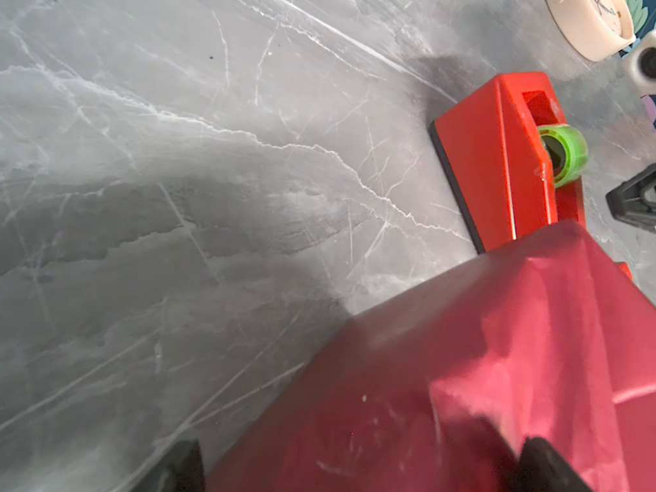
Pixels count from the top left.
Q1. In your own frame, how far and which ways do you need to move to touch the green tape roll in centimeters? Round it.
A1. right: 13; up: 1; forward: 20

